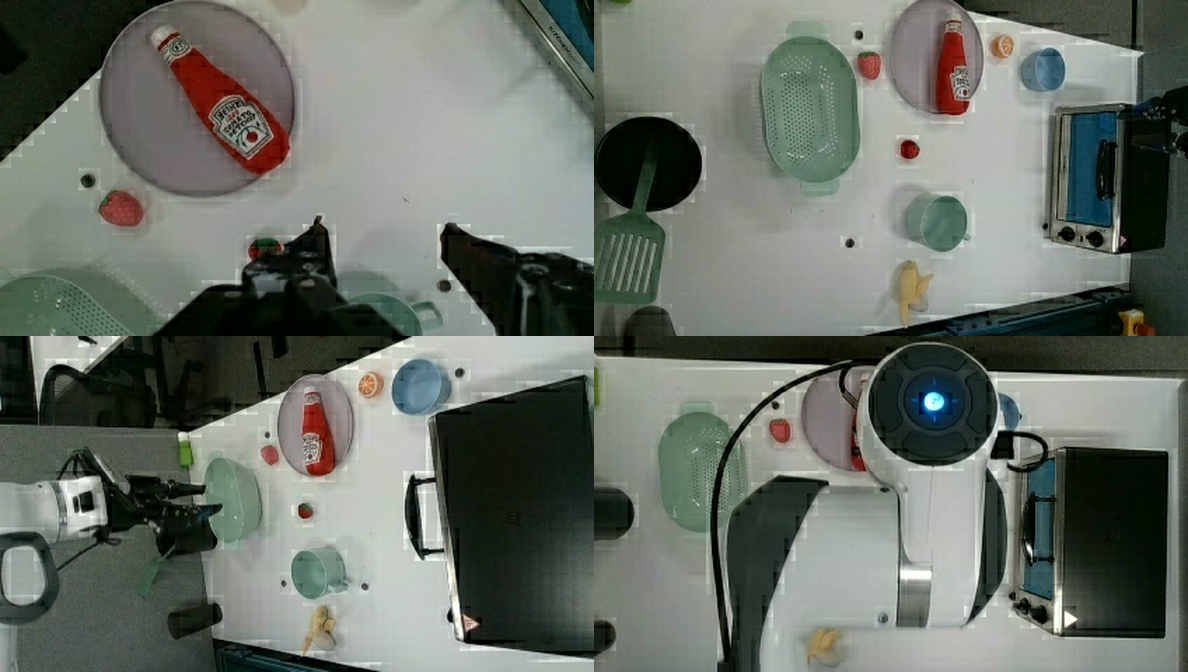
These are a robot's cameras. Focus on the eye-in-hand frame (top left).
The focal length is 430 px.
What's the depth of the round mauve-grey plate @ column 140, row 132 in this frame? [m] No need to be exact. Approximately 0.53 metres
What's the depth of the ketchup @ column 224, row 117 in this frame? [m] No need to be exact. Approximately 0.47 metres
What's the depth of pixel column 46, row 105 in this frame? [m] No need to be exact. Approximately 1.28 metres
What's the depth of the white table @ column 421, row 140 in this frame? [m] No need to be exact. Approximately 0.54 metres
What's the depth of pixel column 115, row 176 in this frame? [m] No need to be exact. Approximately 0.53 metres
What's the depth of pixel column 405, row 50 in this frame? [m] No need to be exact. Approximately 0.53 metres
